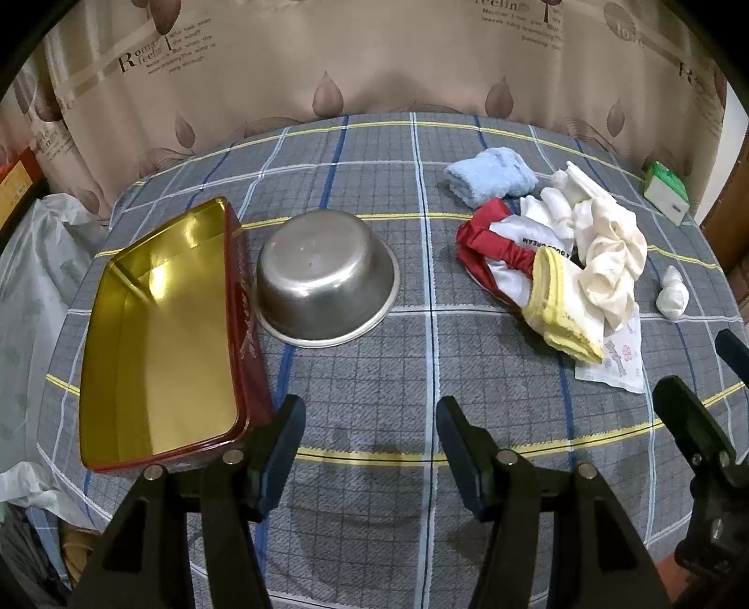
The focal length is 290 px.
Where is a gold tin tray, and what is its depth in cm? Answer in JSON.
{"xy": [172, 377], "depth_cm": 20.4}
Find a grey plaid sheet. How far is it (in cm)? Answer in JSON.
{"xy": [370, 525], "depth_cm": 14.4}
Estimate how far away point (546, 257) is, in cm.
17.5
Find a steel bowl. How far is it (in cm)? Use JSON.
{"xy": [326, 276], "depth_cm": 19.0}
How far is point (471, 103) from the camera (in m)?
0.350
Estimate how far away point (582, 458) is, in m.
0.145
